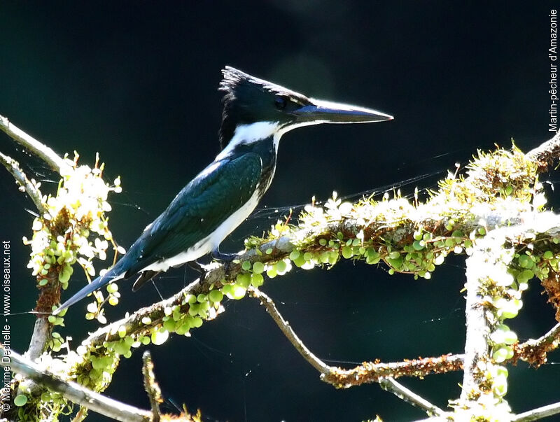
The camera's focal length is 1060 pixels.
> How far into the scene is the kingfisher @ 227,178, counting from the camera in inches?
It's about 29.1 in away.
